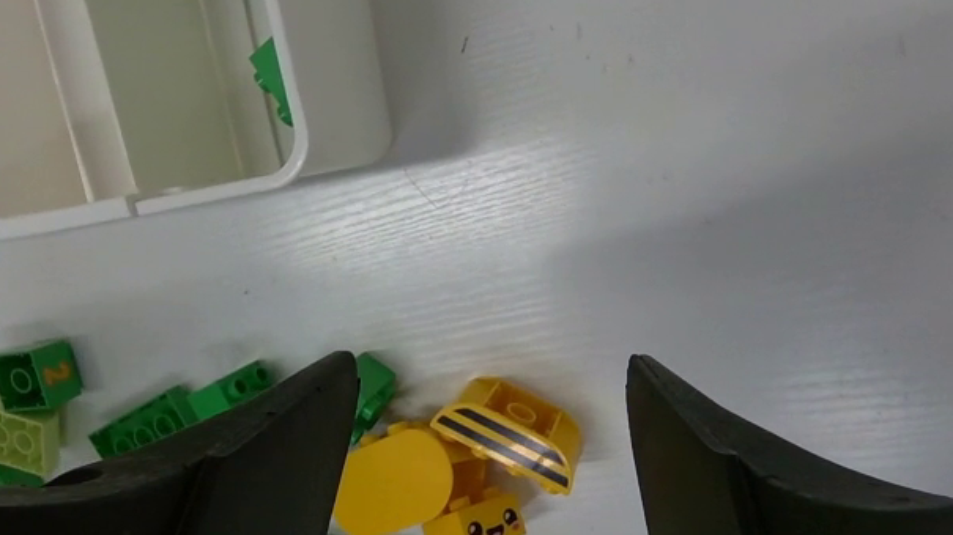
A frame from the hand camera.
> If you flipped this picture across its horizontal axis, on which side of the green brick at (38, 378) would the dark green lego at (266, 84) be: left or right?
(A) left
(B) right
B
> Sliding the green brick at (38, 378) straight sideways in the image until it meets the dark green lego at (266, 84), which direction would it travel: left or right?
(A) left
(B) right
B
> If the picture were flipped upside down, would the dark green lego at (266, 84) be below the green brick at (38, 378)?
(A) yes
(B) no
A
